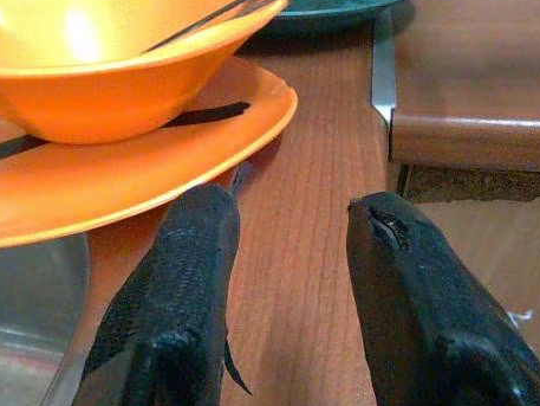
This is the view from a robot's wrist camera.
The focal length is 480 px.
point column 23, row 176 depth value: 7.6 inches
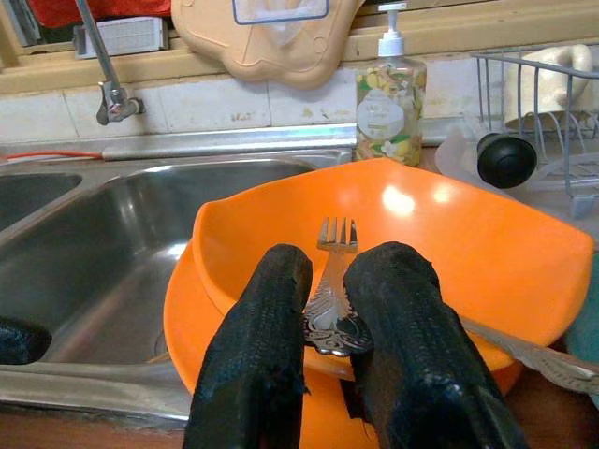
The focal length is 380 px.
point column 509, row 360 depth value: 4.9 inches
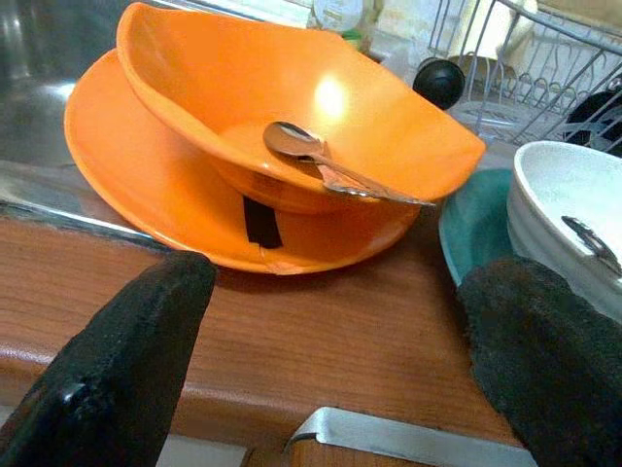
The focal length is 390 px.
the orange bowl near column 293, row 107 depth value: 10.8 inches
